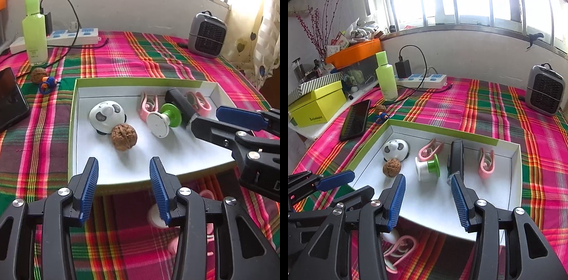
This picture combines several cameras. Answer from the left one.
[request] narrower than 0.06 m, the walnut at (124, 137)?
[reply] Yep.
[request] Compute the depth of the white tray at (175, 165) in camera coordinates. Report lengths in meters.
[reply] 0.171 m.
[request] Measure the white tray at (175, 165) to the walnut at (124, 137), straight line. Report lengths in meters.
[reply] 0.068 m.
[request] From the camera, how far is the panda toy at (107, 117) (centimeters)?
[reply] 18.4 cm.
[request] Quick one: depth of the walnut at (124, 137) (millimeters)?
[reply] 164 mm.
